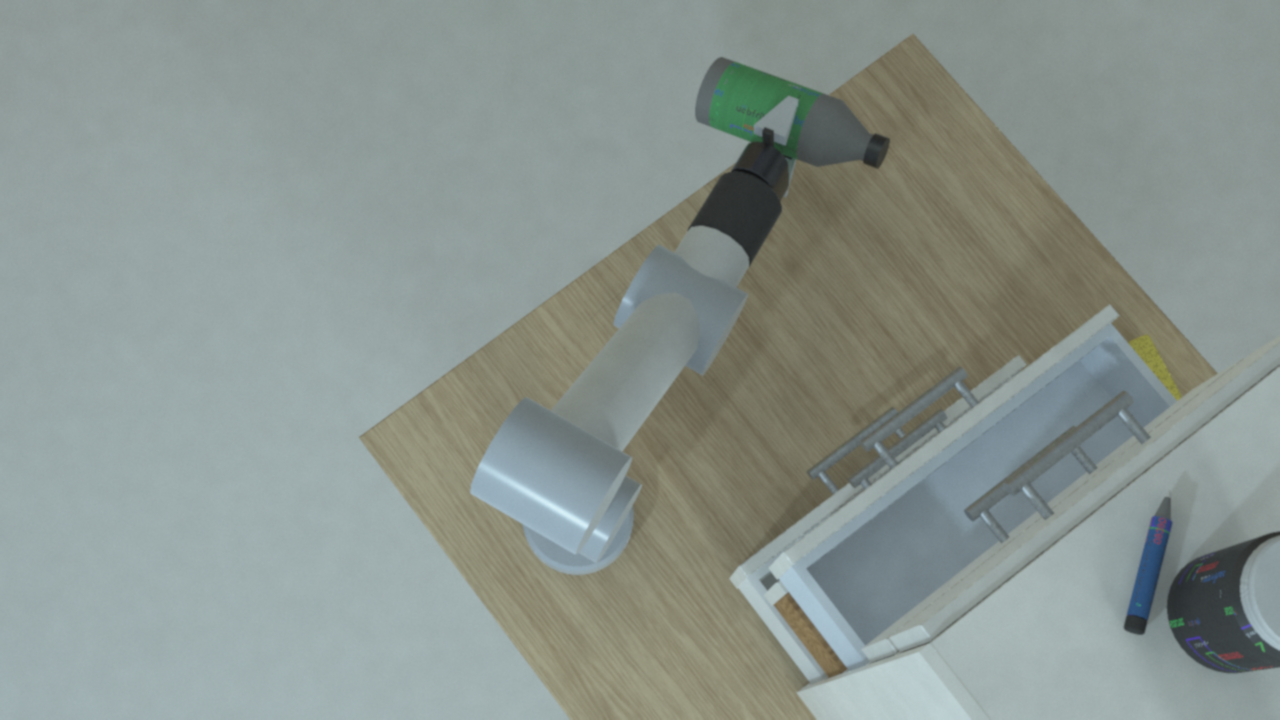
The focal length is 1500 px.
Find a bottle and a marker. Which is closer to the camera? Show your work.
Bottle: at (812, 126), depth ≈ 135.7 cm
Marker: at (1149, 568), depth ≈ 91.1 cm
Comparison: 91.1 < 135.7
Closer to the camera: marker
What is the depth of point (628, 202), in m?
2.376
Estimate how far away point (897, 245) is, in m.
1.562
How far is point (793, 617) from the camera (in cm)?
129.5
